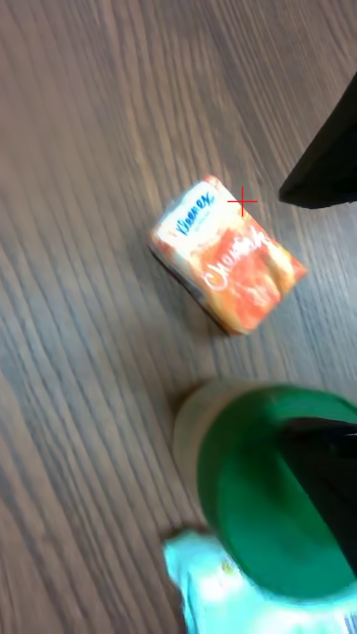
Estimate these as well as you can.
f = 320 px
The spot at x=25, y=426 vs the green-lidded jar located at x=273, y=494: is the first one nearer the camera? No
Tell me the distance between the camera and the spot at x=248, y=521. 9.7 cm, roughly.
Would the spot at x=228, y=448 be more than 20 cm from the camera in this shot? No
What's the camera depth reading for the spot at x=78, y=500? It's about 16.5 cm away.
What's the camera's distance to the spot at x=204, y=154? Maybe 20.2 cm.
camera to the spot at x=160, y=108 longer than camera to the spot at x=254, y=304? Yes
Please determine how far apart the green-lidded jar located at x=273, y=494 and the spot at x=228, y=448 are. roughly 1.9 cm
